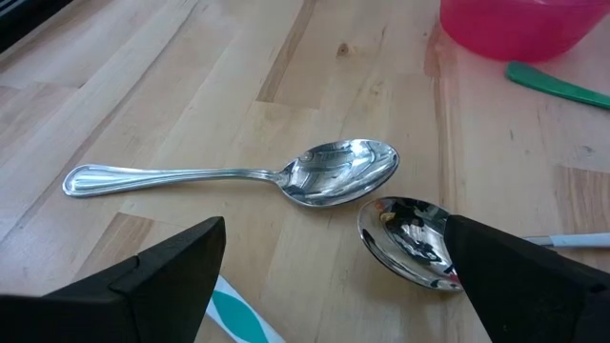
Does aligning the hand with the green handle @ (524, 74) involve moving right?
yes
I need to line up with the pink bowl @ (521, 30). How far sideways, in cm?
Probably 12 centimetres right.
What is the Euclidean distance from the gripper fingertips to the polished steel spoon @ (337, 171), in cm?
Approximately 5 centimetres.
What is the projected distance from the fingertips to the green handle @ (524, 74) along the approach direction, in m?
0.12 metres.
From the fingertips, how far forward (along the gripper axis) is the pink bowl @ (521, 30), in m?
0.11 metres or so.
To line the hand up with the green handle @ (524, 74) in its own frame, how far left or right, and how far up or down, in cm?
Shift 14 centimetres right and 5 centimetres up.
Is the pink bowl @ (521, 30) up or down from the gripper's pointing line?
The gripper should go up.
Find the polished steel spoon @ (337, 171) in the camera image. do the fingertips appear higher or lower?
In the camera image, the fingertips appear lower than the polished steel spoon @ (337, 171).
